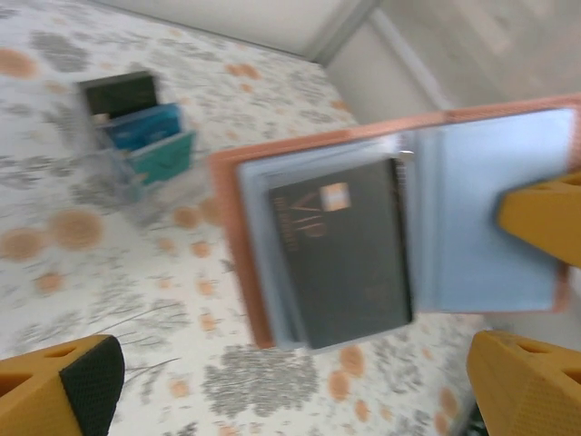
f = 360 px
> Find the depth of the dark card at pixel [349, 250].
150 mm
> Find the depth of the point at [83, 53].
421 mm
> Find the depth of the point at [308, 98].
714 mm
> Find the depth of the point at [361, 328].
165 mm
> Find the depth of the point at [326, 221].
145 mm
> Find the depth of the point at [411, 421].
429 mm
